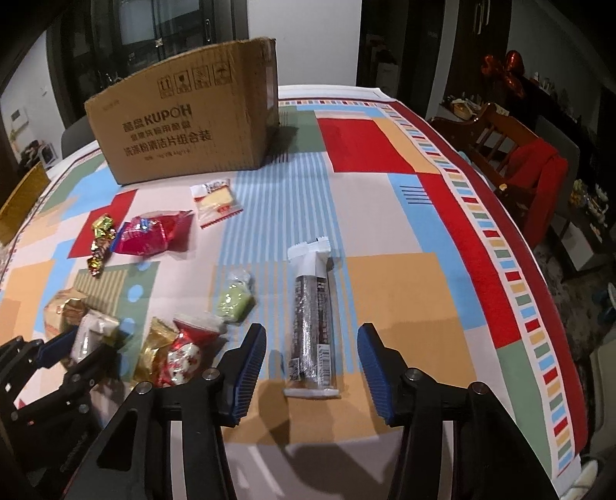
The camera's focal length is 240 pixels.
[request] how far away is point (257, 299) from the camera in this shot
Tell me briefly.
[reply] 16.1cm or so.
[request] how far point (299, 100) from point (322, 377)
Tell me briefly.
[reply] Estimated: 52.5cm.
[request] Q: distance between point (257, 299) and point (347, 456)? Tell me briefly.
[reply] Roughly 11.9cm in a straight line.
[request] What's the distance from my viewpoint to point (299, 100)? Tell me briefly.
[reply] Estimated at 43.0cm.
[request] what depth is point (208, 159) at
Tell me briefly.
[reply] Somewhere near 23.2cm.
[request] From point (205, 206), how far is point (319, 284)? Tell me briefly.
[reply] Approximately 13.8cm.
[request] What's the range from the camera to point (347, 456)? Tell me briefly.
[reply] It's 10.2cm away.
